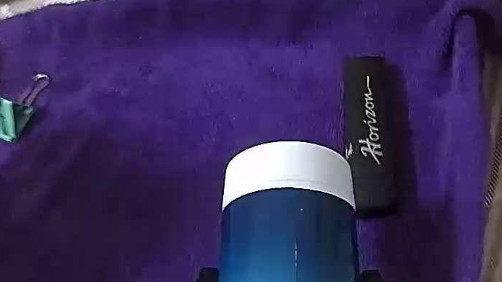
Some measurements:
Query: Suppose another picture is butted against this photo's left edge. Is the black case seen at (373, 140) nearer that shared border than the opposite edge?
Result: No.
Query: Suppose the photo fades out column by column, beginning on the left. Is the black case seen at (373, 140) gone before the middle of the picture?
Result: No.
